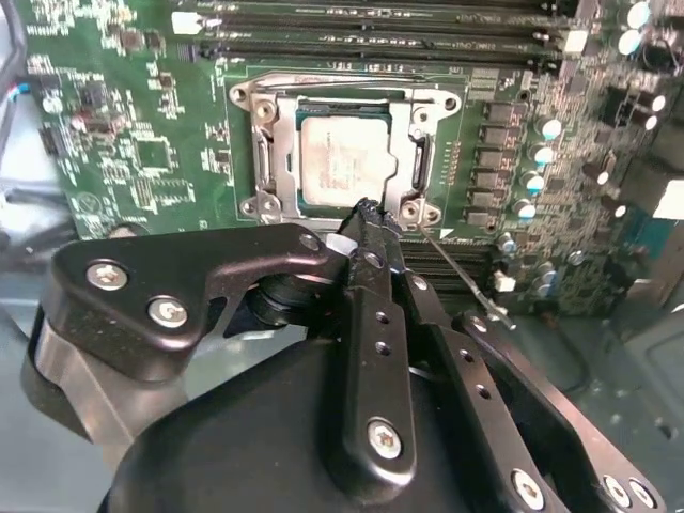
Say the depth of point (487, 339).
4.3 in.
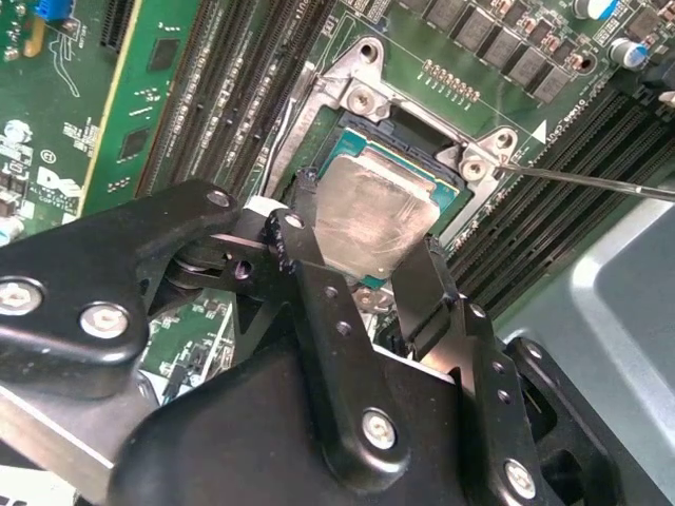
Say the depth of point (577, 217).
6.4 in.
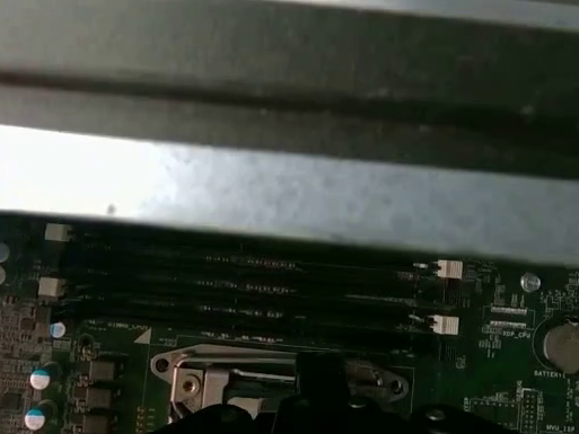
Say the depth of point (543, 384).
7.2 in.
